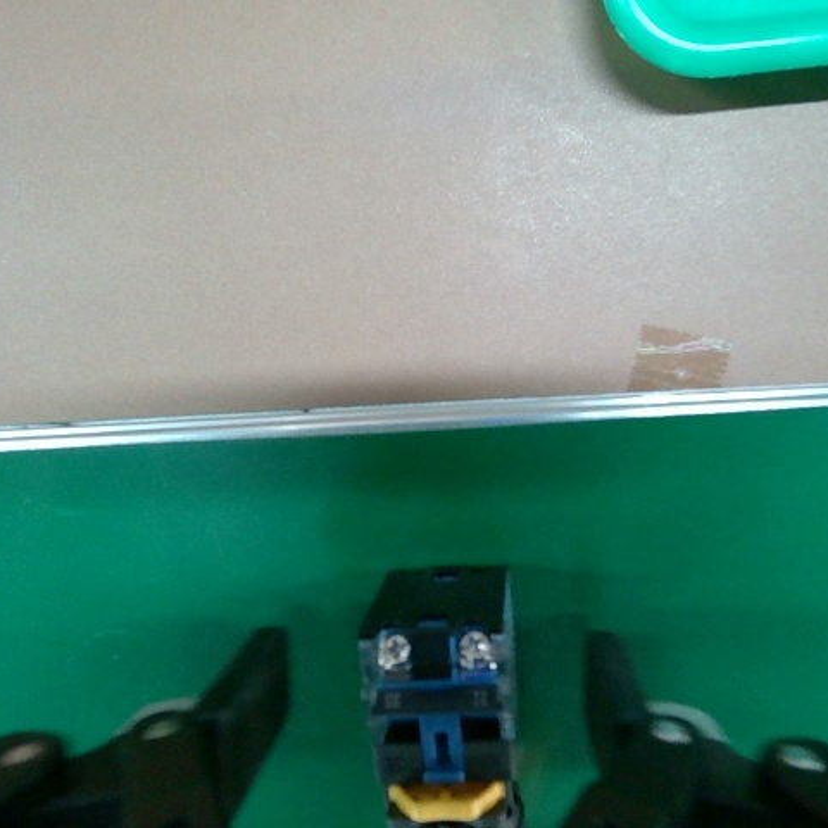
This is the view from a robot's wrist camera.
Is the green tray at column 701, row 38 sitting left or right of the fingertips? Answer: The answer is right.
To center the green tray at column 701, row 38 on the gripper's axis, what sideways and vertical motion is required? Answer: It's 0.069 meters to the right and 0.159 meters up.
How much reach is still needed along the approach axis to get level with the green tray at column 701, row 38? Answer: It's 0.033 meters.
